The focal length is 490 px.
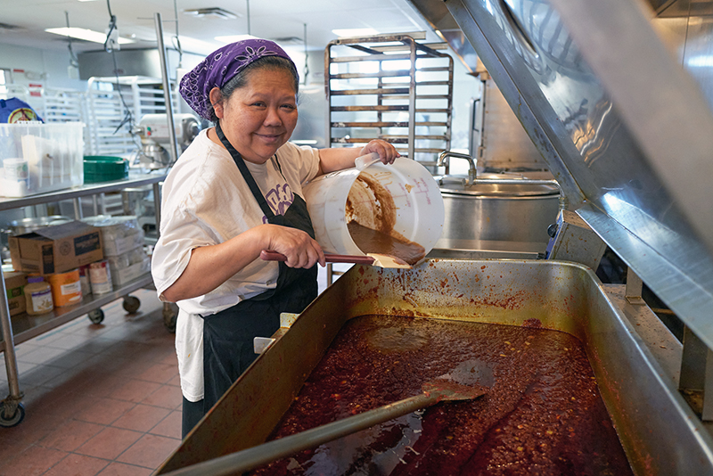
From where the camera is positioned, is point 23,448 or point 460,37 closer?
point 23,448

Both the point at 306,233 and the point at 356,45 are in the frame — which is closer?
the point at 306,233

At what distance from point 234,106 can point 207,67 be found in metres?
0.15

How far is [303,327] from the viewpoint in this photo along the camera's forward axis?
1.15 metres

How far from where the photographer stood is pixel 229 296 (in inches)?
53.4

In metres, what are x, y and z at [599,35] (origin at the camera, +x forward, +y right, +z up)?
(0.59, 0.30, 0.25)

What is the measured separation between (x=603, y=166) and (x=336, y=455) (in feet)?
2.44

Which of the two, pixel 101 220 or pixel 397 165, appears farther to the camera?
pixel 101 220

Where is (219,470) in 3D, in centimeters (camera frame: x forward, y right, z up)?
(60, -17, -29)

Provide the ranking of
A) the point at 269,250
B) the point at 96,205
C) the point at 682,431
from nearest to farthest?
the point at 682,431 → the point at 269,250 → the point at 96,205

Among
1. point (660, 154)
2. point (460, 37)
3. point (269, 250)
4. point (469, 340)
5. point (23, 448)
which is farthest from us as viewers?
point (460, 37)

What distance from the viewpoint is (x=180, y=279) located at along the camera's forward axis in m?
1.18

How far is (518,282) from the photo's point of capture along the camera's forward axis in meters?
1.51

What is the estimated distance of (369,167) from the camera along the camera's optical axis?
1636 mm

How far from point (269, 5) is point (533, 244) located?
474 centimetres

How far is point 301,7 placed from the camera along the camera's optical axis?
18.6 feet

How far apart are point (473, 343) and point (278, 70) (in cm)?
92

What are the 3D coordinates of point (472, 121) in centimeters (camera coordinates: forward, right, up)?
(640, 153, 153)

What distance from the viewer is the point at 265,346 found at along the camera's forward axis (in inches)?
44.0

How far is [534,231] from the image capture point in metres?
2.26

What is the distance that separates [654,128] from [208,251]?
929mm

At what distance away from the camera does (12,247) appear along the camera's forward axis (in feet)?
8.99

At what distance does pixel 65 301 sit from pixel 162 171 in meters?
1.33
